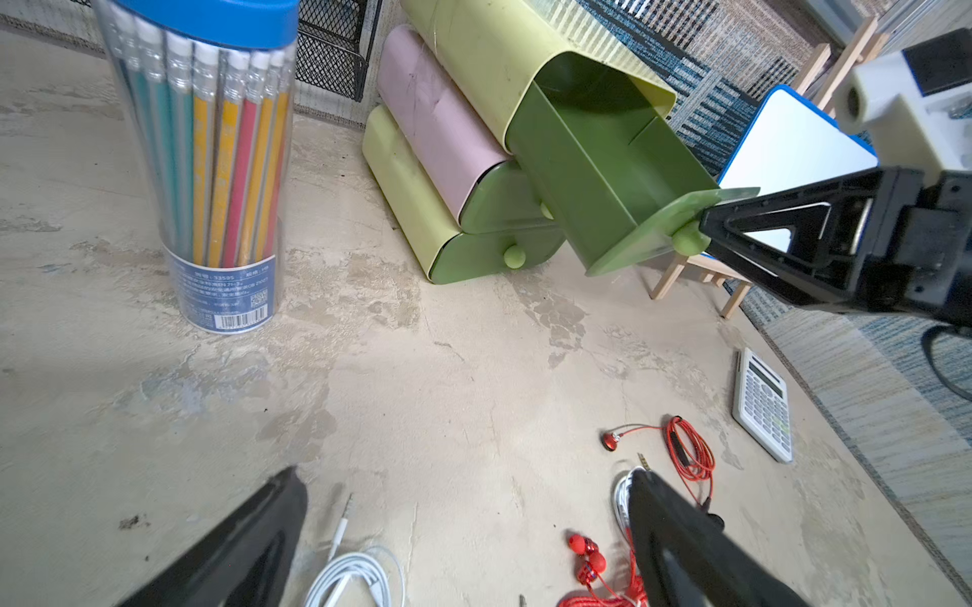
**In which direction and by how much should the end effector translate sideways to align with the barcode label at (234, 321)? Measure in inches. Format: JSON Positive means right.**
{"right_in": -6.5}

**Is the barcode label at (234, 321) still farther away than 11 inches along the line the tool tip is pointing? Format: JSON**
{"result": false}

